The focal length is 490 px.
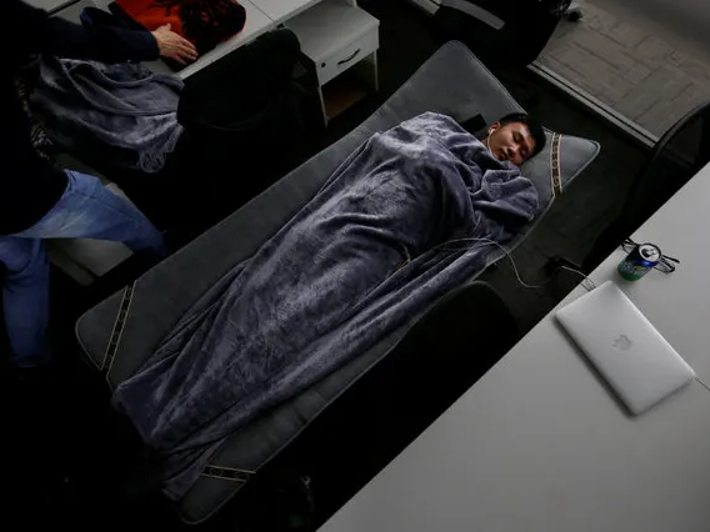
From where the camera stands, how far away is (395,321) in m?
1.54

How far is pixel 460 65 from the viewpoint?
206cm

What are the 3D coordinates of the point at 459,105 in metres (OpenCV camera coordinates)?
(0.44, -0.67, 2.03)

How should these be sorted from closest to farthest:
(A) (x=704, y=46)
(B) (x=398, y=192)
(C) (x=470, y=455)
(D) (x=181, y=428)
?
1. (C) (x=470, y=455)
2. (D) (x=181, y=428)
3. (B) (x=398, y=192)
4. (A) (x=704, y=46)

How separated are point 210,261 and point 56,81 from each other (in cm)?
76

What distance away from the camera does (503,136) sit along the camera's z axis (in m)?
1.85

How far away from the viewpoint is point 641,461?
1117 mm

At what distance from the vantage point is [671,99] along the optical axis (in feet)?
7.45

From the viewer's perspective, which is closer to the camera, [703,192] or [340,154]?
[703,192]

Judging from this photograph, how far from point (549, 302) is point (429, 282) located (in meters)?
0.70

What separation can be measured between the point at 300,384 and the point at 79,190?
36.2 inches

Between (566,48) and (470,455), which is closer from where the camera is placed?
(470,455)

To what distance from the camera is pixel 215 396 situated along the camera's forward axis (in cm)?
138

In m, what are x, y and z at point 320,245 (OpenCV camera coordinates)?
(-0.11, -0.07, 1.59)

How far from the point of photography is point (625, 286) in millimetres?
1303

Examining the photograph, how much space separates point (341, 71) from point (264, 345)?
1.46 metres

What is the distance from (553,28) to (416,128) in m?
0.65

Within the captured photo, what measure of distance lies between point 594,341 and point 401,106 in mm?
1240

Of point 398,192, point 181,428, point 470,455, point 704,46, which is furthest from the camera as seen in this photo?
point 704,46

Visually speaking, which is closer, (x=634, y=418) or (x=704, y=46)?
(x=634, y=418)

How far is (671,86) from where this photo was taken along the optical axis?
7.52ft

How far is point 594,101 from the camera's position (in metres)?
2.34

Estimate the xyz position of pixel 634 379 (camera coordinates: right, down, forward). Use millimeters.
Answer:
(671, 272, 1170)
